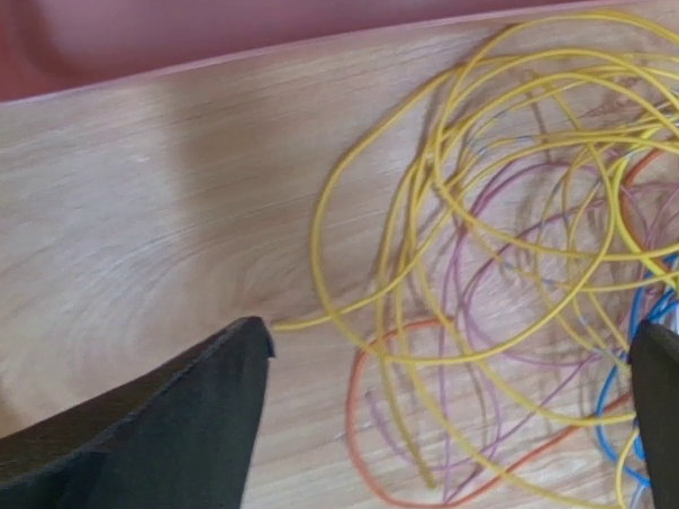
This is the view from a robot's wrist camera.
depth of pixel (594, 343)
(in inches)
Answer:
Approx. 9.9 inches.
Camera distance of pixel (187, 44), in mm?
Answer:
Approx. 216 millimeters.
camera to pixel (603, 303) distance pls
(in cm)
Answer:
Approx. 24.9 centimeters.
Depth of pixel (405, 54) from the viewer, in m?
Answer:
Approx. 0.224 meters.
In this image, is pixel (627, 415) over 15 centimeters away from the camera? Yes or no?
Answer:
Yes.
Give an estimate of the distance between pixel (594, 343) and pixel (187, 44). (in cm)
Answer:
Approx. 16.7 centimeters.
